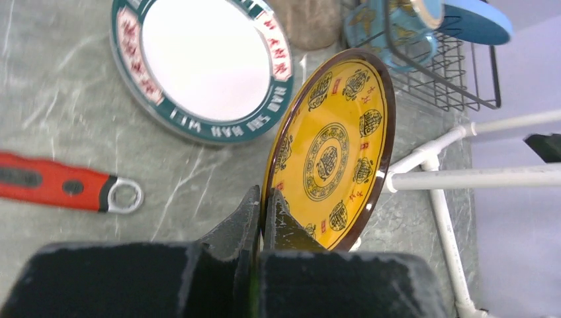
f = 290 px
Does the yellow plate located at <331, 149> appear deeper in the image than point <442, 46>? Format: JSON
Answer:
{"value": false}
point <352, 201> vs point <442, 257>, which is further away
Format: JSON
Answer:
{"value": "point <442, 257>"}
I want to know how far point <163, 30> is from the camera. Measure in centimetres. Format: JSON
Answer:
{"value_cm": 28.2}
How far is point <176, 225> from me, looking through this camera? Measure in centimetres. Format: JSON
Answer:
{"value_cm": 28.8}
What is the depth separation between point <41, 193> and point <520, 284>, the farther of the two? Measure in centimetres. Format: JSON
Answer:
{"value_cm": 43.8}
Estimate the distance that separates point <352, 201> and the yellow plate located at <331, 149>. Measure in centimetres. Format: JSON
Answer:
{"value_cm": 5.9}
